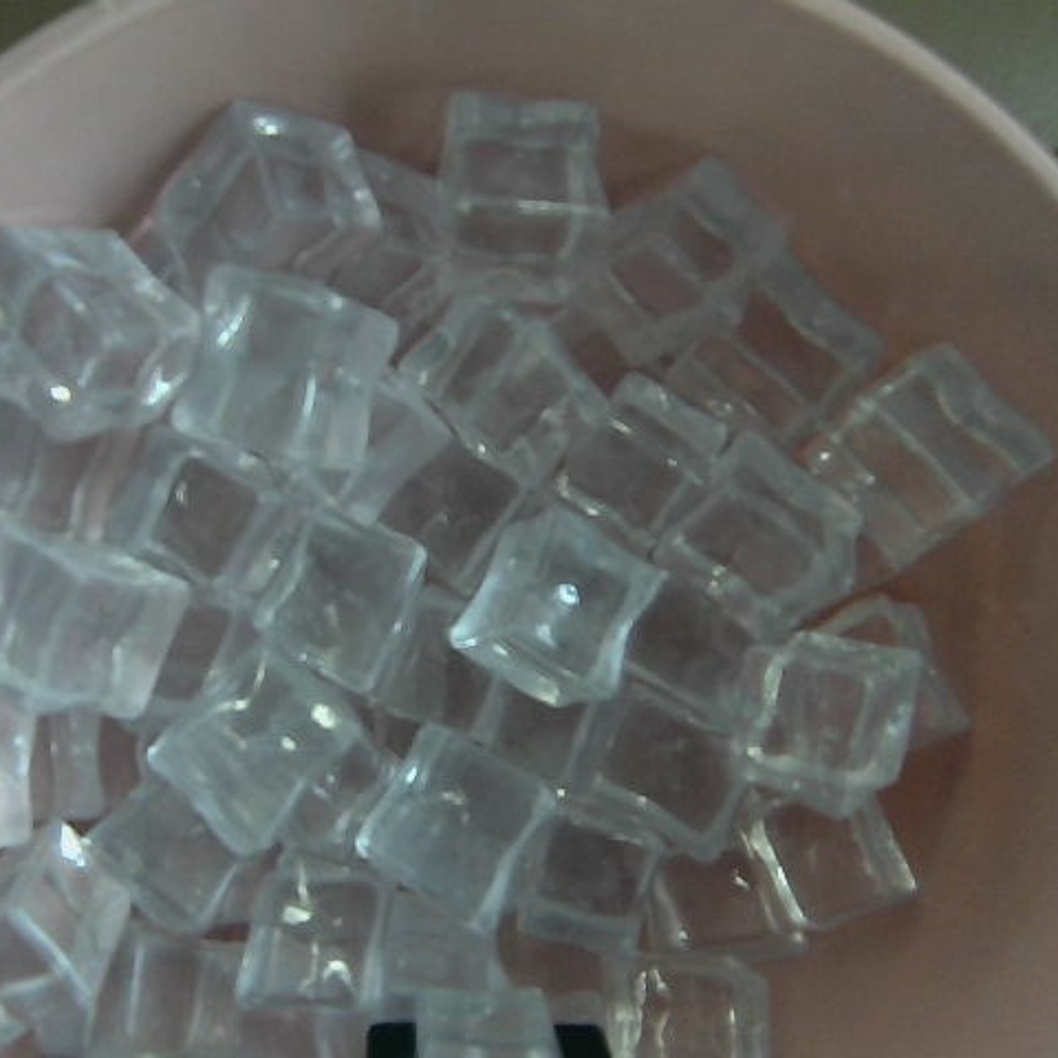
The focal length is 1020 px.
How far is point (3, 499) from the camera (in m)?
0.145
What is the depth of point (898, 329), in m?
0.162
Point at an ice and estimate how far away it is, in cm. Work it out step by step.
Location: (285, 366)
Edge pixels: (197, 358), (373, 408)
Size in pixels = √((373 − 197)² + (408 − 358)²) = 183 px
Physical size ≈ 2.6 cm
Depth = focal length × physical size ÷ size in pixels = 1020 × 2.6 ÷ 183 = 14.5 cm
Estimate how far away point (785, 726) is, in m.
0.161
